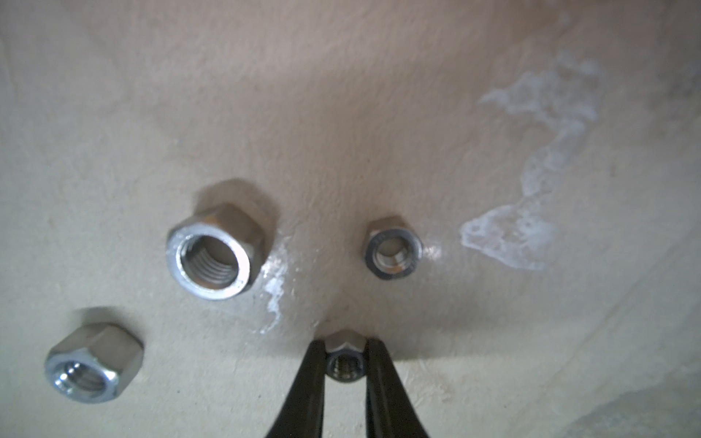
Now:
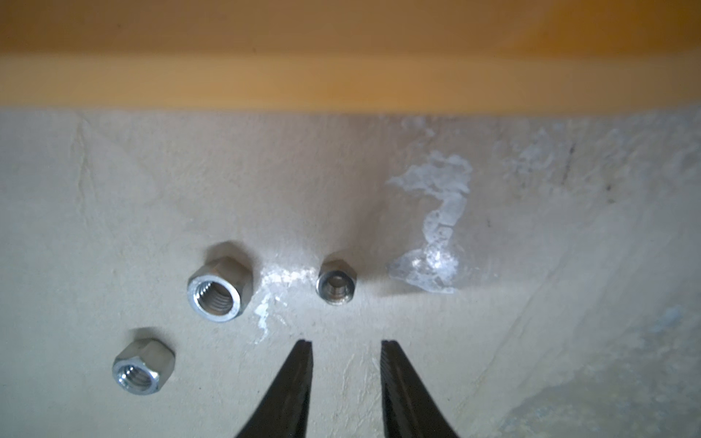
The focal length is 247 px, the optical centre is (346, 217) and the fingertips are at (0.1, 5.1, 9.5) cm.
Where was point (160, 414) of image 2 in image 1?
[120, 424]
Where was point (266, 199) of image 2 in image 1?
[297, 114]
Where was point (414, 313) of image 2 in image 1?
[485, 296]
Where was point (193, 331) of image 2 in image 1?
[172, 314]
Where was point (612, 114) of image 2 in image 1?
out of view
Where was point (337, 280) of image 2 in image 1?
[390, 245]
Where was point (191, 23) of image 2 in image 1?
out of view
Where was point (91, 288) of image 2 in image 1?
[12, 245]
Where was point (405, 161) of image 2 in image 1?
[517, 65]
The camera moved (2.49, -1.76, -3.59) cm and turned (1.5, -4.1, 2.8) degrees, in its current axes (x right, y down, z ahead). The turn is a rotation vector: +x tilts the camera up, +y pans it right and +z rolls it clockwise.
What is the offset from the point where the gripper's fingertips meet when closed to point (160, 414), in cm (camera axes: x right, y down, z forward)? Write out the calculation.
In image 1: (120, 424)
Lens distortion: small, but non-square pixels can throw off triangulation
Estimated depth ≈ 15.6 cm
Right of the camera ≈ -11.8 cm
Down from the camera ≈ 11.7 cm
From the fingertips = (right, down, depth) - fingertips = (-11.8, 11.7, 15.6) - (0.1, 5.1, 9.5) = (-11.9, 6.6, 6.1) cm
Between the fingers? no
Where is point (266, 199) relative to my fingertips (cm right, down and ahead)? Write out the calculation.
In image 1: (297, 114)
Lens distortion: small
Without the rotation = (297, 114) rotated by (-1.5, 4.1, -2.8) degrees = (311, 125)
Disparity in y = 125 - 199 = -74 px
Pixels from centre = 125 - 217 = -92 px
Depth = (focal length × move down - pixels from centre × move ahead) / disparity = (247 × (-1.76) - (-92) × (-3.59)) / (-74) = (-434.72 - 330.28) / (-74) = -765 / (-74) = 10.3 cm
Right of the camera = (x - centre x) × depth / focal length = (266 - 346) × 10.3 / 247 = -3.3 cm
Down from the camera = (y - centre y) × depth / focal length = (199 - 217) × 10.3 / 247 = -0.8 cm
From the fingertips = (right, down, depth) - fingertips = (-3.3, -0.8, 10.3) - (0.1, 5.1, 9.5) = (-3.4, -5.9, 0.8) cm
Between the fingers? no
